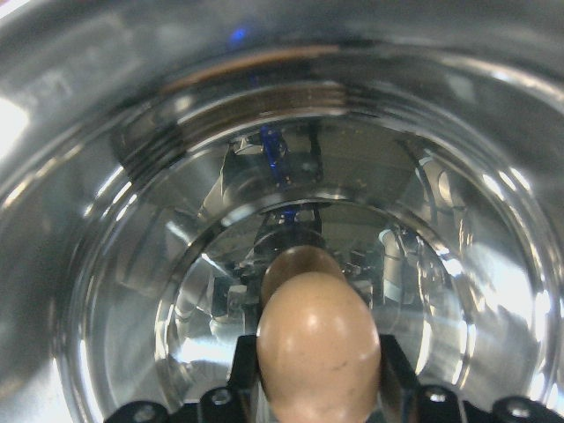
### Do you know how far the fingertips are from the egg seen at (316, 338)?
The egg seen at (316, 338) lies roughly 0.038 metres from the fingertips.

